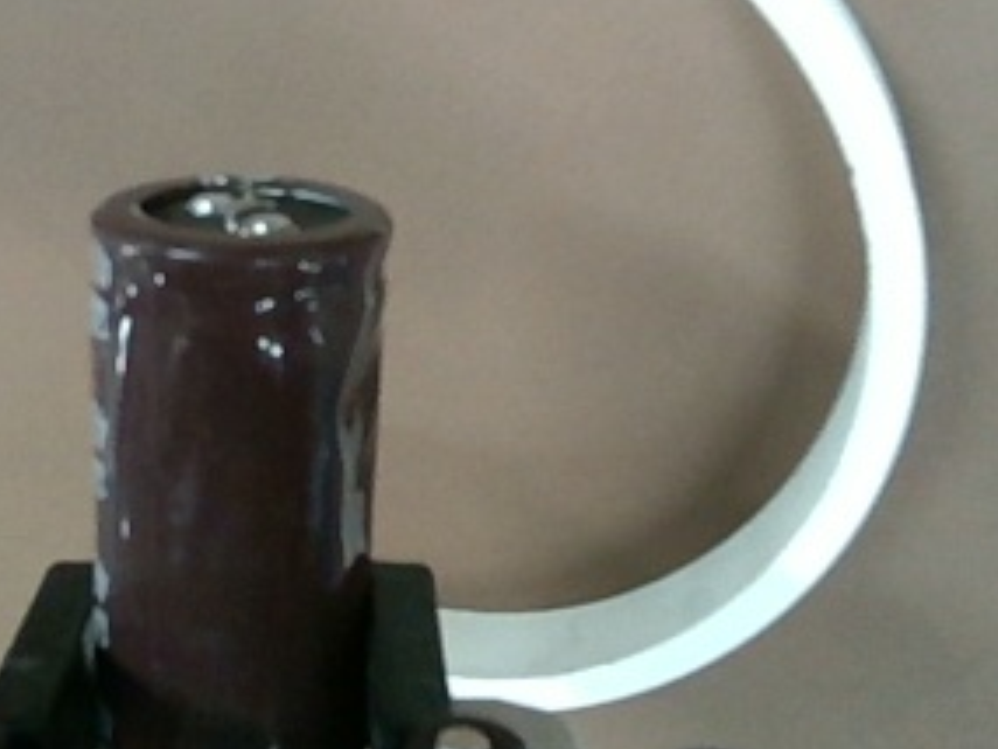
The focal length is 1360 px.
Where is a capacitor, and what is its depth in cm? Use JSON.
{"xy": [243, 285], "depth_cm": 12.0}
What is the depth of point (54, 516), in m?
0.300
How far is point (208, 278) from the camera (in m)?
0.121
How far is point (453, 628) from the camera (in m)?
0.262
